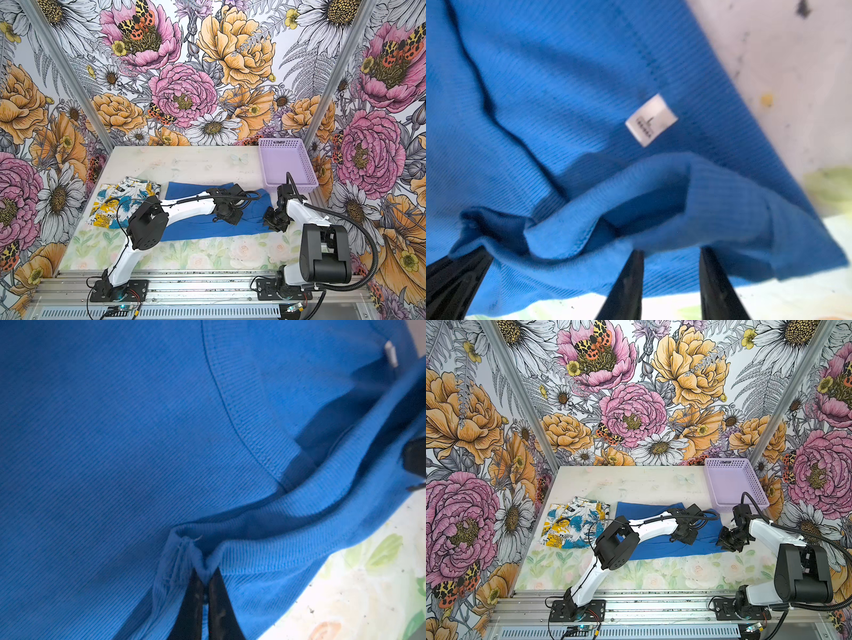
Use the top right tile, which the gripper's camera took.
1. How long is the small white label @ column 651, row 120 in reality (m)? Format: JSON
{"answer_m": 0.02}
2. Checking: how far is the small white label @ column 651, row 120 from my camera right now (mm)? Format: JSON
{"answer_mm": 82}
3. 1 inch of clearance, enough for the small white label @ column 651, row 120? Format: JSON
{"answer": true}
